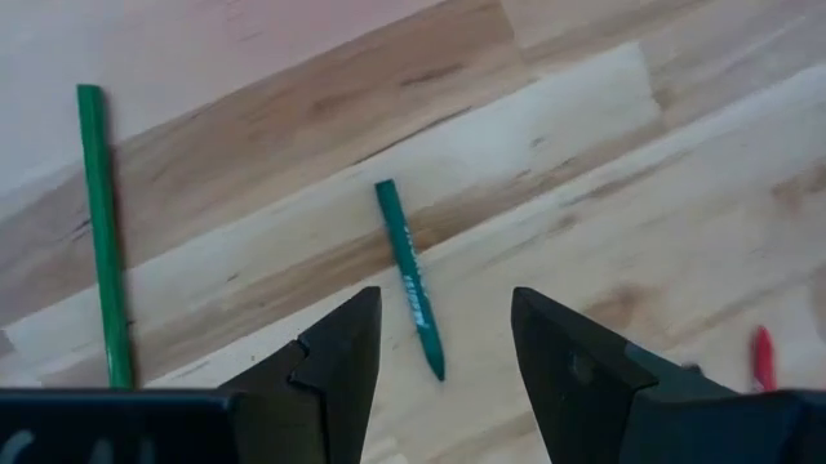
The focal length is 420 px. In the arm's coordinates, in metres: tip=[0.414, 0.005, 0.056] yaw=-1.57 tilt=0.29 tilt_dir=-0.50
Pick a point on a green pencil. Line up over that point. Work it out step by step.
Green pencil: pixel (385, 187)
Where the gripper would land: (418, 266)
Gap right in the image ≈ -0.013 m
Gap up in the image ≈ 0.033 m
Image right, in the arm's axes = (cos(yaw), sin(yaw)) = (cos(-1.57), sin(-1.57)) = (0.001, -1.000)
Image up, in the arm's axes = (-sin(yaw), cos(yaw)) = (1.000, 0.001)
Move = gap right × image right + gap up × image up = -0.013 × (0.001, -1.000) + 0.033 × (1.000, 0.001) = (0.033, 0.013) m
Goal = tip + move = (0.414, 0.005) + (0.033, 0.013) = (0.447, 0.018) m
Length of the move = √(0.033² + 0.013²) = 0.035 m
Already lined up (within 0.02 m)? 0.035 ≥ 0.02, so no
